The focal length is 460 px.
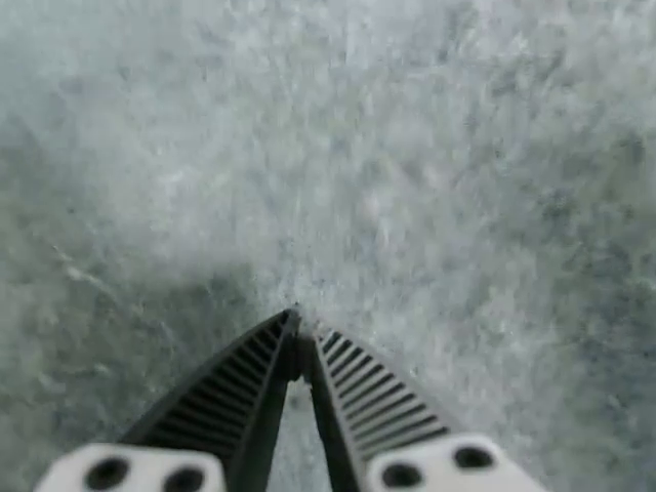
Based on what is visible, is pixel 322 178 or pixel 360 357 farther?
pixel 322 178

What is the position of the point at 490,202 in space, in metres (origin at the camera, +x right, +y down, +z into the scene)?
(0.058, -0.015, 0.167)

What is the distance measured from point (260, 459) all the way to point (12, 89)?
0.589ft

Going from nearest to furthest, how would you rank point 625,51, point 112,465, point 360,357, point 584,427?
point 112,465, point 360,357, point 584,427, point 625,51

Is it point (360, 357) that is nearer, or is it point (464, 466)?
point (464, 466)

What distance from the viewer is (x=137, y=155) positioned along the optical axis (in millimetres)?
174

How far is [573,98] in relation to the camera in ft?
0.578

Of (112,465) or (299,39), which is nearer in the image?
(112,465)

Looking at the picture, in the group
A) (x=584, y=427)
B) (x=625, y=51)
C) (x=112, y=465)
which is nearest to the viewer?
(x=112, y=465)

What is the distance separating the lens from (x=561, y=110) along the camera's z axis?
0.175 m

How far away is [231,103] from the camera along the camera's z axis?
179 millimetres

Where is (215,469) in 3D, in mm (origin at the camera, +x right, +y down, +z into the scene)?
(-17, 34, 70)

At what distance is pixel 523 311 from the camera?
157 millimetres

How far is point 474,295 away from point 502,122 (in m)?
0.067

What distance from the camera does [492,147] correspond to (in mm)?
172

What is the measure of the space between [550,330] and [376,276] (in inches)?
2.38

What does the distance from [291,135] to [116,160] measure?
6.6 cm

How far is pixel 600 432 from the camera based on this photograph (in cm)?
14.7

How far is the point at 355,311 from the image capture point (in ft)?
0.518

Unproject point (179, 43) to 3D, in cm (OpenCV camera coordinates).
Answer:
(-6.0, -8.1, 18.7)

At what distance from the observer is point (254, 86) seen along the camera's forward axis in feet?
0.593

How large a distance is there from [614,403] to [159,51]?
0.684ft

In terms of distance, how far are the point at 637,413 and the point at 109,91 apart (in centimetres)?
22.0
